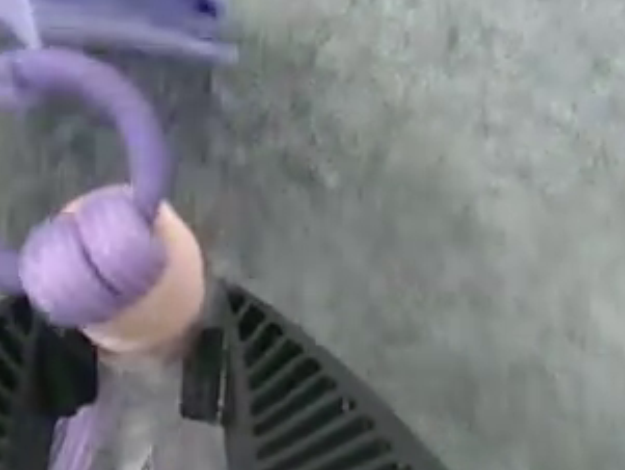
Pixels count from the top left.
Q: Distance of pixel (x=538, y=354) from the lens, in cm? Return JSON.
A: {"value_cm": 25.1}
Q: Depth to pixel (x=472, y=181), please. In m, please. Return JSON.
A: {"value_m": 0.268}
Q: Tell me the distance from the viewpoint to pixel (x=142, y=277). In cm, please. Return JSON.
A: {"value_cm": 11.0}
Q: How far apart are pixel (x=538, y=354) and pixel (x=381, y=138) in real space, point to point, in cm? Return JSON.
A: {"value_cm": 7.1}
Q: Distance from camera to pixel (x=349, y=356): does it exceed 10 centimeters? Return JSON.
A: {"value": true}
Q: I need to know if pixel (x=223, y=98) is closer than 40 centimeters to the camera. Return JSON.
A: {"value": true}
